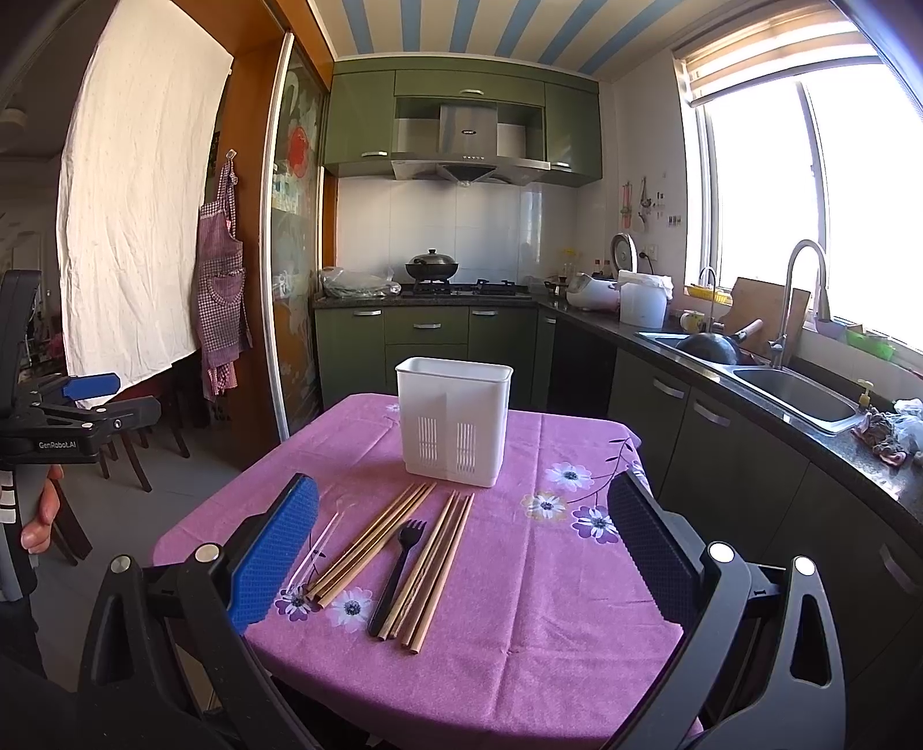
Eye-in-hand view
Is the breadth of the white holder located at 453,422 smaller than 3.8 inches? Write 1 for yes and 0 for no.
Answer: 0
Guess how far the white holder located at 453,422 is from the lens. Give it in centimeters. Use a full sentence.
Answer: The white holder located at 453,422 is at a depth of 44.8 centimeters.
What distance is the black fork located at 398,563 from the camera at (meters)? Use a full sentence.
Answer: The black fork located at 398,563 has a depth from the camera of 0.335 meters.
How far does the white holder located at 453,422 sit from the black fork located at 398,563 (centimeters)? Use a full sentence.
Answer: Going straight from the black fork located at 398,563 to the white holder located at 453,422 covers 18.8 centimeters.
